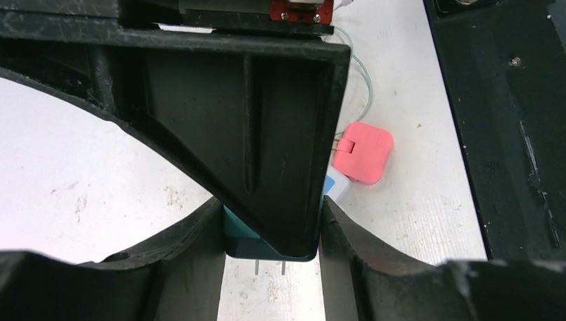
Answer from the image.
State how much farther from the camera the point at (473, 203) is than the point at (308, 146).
22.5 cm, approximately.
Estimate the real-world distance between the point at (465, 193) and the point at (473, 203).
They're about 1.2 cm apart.
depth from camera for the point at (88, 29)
Close to 6.9 cm.
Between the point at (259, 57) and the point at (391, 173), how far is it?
Roughly 29.8 cm in a straight line.
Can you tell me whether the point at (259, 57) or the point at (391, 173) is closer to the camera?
The point at (259, 57), I think.
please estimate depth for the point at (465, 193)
Its depth is about 32.2 cm.
